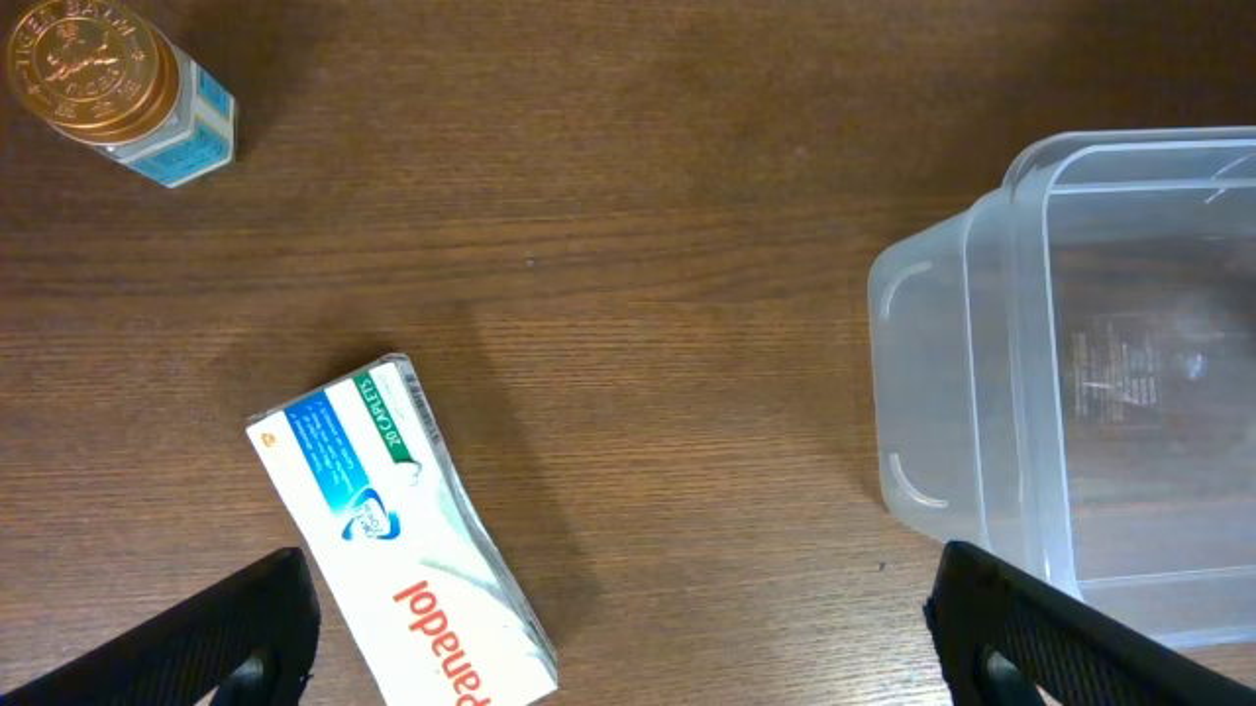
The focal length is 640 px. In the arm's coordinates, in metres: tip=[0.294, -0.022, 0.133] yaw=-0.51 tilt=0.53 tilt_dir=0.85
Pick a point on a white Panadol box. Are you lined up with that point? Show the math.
White Panadol box: at (452, 638)
Going straight down, the gripper lands at: (580, 469)
Gap right in the image ~ -0.041 m
Gap up in the image ~ -0.048 m
Image right, in the arm's axes = (cos(yaw), sin(yaw)) = (cos(-0.51), sin(-0.51)) = (0.873, -0.488)
Image up, in the arm's axes = (-sin(yaw), cos(yaw)) = (0.488, 0.873)
Move = gap right * image right + gap up * image up = -0.041 * (0.873, -0.488) + (-0.048) * (0.488, 0.873) = (-0.059, -0.022) m
Goal = tip + move = (0.294, -0.022) + (-0.059, -0.022) = (0.235, -0.044) m
Length of the move = sqrt((-0.059)**2 + (-0.022)**2) = 0.063 m
Lined up (within 0.02 m)? 0.063 >= 0.02, so no
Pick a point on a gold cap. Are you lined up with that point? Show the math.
Gold cap: at (89, 59)
Going straight down, the gripper lands at: (580, 469)
Gap right in the image ~ -0.139 m
Gap up in the image ~ 0.118 m
Image right, in the arm's axes = (cos(yaw), sin(yaw)) = (cos(-0.51), sin(-0.51)) = (0.873, -0.488)
Image up, in the arm's axes = (-sin(yaw), cos(yaw)) = (0.488, 0.873)
Move = gap right * image right + gap up * image up = -0.139 * (0.873, -0.488) + 0.118 * (0.488, 0.873) = (-0.064, 0.171) m
Goal = tip + move = (0.294, -0.022) + (-0.064, 0.171) = (0.230, 0.149) m
Length of the move = sqrt((-0.064)**2 + 0.171**2) = 0.183 m
Lined up (within 0.02 m)? 0.183 >= 0.02, so no
